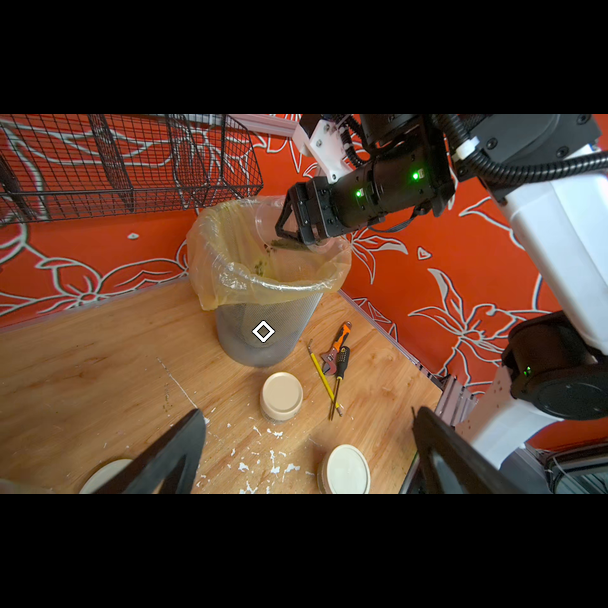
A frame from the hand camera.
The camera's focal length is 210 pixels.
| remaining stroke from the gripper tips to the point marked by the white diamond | 29.0 centimeters |
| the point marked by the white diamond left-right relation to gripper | left |
